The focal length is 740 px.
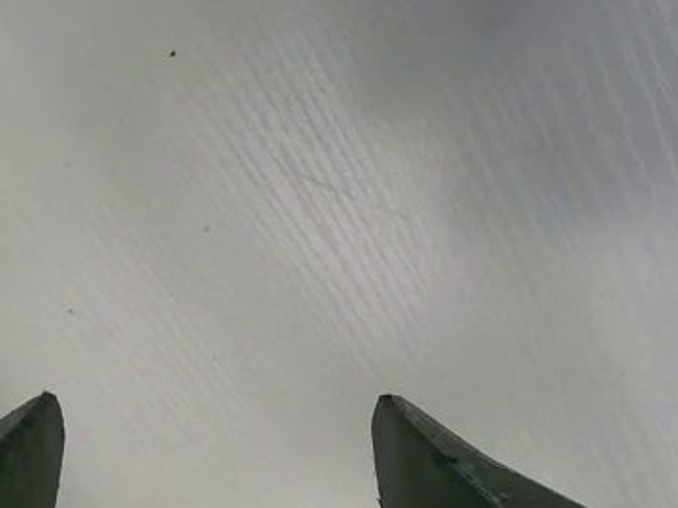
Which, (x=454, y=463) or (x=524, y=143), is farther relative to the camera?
(x=524, y=143)

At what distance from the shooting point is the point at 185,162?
0.197 meters

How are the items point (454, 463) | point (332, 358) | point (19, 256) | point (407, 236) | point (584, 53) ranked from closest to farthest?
point (454, 463), point (584, 53), point (407, 236), point (332, 358), point (19, 256)

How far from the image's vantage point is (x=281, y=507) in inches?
10.28

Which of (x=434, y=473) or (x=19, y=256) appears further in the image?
(x=19, y=256)

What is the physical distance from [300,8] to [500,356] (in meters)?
0.098

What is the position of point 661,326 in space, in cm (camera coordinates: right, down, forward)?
(7.1, 1.7, 17.5)

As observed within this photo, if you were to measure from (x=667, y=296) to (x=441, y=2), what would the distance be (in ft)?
0.262

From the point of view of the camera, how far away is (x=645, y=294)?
6.77 inches

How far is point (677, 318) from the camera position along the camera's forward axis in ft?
0.565

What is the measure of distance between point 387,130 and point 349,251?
0.115 ft

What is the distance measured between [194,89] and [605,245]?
10.2 centimetres

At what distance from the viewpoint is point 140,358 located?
247 mm

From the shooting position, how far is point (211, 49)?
178 millimetres

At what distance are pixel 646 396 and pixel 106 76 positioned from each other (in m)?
0.157

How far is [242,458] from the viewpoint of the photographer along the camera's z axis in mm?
254

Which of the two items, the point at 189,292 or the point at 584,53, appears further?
the point at 189,292

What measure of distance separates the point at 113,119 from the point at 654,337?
14.5cm

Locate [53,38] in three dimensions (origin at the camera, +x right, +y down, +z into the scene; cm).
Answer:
(-7.6, -5.7, 19.2)

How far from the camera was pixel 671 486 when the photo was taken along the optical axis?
0.196 metres

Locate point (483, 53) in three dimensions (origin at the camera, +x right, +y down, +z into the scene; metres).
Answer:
(0.028, -0.040, 0.157)

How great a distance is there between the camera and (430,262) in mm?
187

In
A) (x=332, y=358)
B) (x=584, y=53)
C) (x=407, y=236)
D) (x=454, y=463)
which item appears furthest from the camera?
(x=332, y=358)
